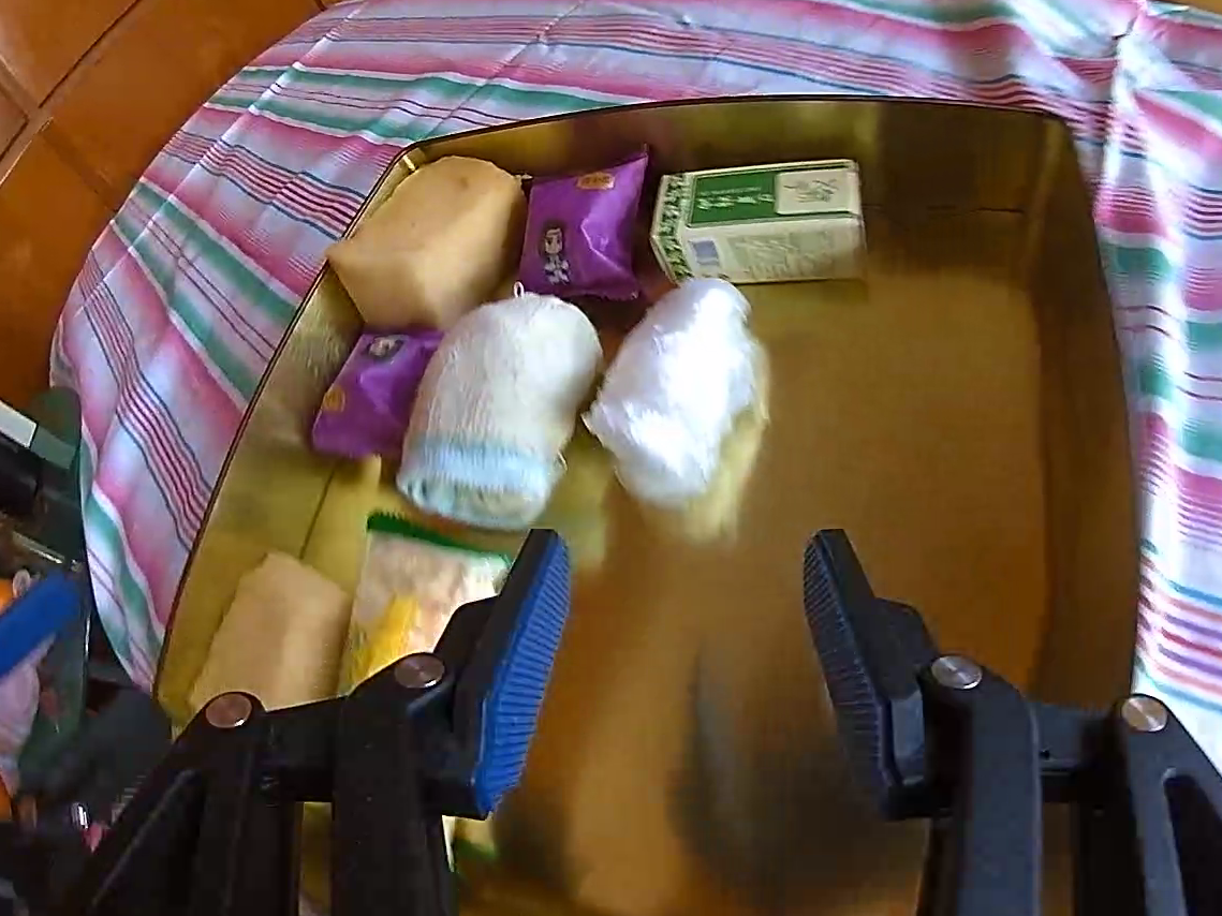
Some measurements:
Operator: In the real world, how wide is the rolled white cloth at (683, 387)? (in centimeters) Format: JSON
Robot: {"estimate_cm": 4.2}
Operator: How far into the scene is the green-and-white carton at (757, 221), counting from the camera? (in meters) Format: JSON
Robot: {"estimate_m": 0.212}
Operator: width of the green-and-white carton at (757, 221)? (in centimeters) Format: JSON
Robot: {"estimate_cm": 4.2}
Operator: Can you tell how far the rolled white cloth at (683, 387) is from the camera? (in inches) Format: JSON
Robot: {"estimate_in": 7.3}
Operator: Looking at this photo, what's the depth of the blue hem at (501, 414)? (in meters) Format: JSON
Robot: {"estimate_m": 0.189}
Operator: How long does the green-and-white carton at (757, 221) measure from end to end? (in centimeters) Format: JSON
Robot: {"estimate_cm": 7.1}
